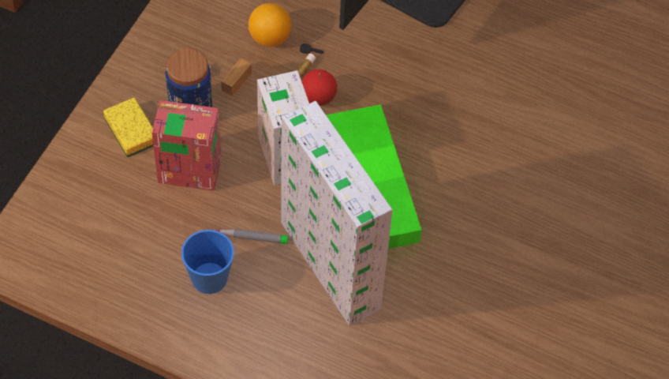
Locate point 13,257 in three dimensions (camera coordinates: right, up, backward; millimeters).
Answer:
(-505, -108, -2493)

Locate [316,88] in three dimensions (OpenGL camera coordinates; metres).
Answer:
(-0.029, 0.167, -2.621)

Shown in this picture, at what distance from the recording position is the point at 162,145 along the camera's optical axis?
8.129ft

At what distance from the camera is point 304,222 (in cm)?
242.1

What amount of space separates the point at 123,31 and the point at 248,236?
4.670 ft

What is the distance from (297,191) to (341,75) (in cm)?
38.1

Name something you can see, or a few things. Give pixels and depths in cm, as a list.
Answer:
- box (334, 212): 226.2 cm
- cup (207, 260): 248.8 cm

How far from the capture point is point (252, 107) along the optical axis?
266.0cm

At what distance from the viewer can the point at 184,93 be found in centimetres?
255.0

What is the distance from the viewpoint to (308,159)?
225.9cm

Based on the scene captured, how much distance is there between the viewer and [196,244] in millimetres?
2448

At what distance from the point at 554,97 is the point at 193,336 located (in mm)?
750

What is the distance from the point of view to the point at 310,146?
2.262 m

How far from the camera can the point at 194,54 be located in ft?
8.381

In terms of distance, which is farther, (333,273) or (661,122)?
(661,122)

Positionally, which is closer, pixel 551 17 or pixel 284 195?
pixel 284 195

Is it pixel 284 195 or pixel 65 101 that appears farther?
pixel 65 101

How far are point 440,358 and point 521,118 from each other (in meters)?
0.473
